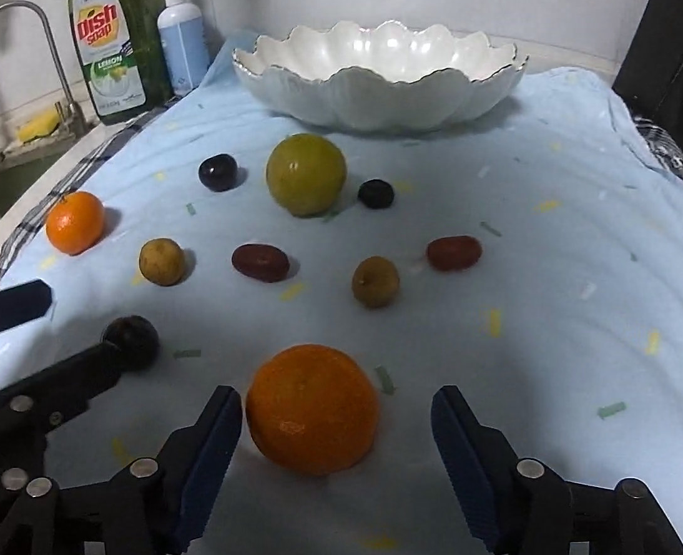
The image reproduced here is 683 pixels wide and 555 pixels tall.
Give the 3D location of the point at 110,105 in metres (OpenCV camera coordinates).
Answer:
(-0.304, -0.231, 0.408)

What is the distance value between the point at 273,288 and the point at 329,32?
388 millimetres

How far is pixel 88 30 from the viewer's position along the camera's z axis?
0.326 metres

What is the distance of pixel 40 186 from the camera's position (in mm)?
326

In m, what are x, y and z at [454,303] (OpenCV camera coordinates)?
(0.053, 0.012, 0.175)

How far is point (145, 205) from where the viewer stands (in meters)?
0.254

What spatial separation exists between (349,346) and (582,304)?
0.119 meters

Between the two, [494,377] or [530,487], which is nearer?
[530,487]

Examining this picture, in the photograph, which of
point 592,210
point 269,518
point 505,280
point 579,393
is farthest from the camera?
point 592,210

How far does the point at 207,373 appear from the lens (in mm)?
154

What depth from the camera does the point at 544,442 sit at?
0.121 meters

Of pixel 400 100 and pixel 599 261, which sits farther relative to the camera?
pixel 400 100

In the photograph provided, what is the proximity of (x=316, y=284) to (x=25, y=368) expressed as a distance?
16.8 centimetres

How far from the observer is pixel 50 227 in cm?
20.7

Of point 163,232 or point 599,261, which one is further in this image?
point 163,232

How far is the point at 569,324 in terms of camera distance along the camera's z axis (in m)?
0.160

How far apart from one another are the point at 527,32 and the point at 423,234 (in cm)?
42.9

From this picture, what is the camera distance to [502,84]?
0.832 ft

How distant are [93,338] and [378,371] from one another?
0.469 feet

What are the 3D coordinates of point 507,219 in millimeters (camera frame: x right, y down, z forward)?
(100, -35, 215)

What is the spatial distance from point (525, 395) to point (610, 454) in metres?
0.045

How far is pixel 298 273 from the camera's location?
0.194 m

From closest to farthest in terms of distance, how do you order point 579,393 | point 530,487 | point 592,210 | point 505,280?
point 530,487 < point 579,393 < point 505,280 < point 592,210
